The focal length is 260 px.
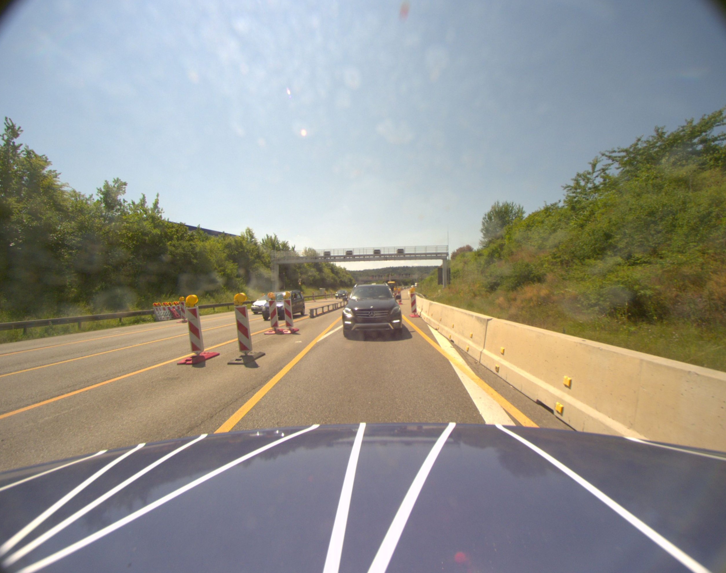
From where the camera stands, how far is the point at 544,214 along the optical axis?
2479 centimetres

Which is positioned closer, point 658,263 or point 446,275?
point 658,263

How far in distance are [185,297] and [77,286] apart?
7474 millimetres

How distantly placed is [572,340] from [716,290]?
10.3 feet

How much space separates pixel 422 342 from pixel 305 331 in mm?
4920

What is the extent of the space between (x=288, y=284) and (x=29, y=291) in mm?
36636

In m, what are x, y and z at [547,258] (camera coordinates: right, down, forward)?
(10.35, -1.55, 14.85)

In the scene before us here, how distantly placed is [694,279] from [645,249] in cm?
313

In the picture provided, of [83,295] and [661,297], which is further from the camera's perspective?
[83,295]

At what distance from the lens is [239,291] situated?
35.5 m

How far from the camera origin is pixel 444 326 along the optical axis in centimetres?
827

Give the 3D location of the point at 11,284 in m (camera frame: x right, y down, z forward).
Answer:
(-20.46, -0.07, 15.41)

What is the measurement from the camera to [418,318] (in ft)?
45.0

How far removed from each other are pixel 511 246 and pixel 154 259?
3594cm

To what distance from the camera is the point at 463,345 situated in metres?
6.31

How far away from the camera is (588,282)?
30.1 feet

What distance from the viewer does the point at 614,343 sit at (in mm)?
6377

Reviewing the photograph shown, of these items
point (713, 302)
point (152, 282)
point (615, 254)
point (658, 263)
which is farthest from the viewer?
point (152, 282)

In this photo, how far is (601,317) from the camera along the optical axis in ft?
28.4

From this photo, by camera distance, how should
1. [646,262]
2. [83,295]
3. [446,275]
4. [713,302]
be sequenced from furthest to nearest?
[446,275]
[83,295]
[646,262]
[713,302]

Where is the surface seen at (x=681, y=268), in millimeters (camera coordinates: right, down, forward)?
(8192, -448, 6814)

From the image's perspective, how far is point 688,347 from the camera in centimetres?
550

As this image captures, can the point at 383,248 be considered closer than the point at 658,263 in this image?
No
